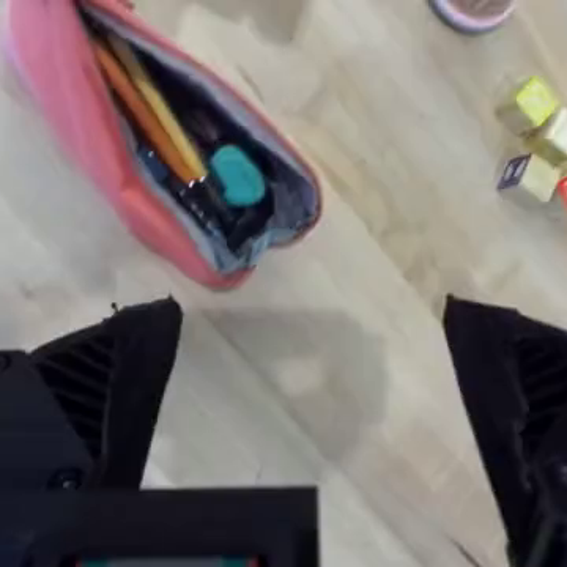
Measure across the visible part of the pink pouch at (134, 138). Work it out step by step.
Real size ≈ 8.9 cm
Edges: (95, 178), (205, 68)
Size in the image = √((205 - 95)² + (178 - 68)²) = 156 px
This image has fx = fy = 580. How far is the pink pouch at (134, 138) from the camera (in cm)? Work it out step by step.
Depth = focal length · real size / size in the image = 580 · 8.9 / 156 = 33.1 cm
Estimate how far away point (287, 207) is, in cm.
38.1
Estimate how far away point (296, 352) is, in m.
0.423
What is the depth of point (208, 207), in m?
0.371
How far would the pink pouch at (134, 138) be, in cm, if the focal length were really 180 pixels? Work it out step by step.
Depth = focal length · real size / size in the image = 180 · 8.9 / 156 = 10.3 cm
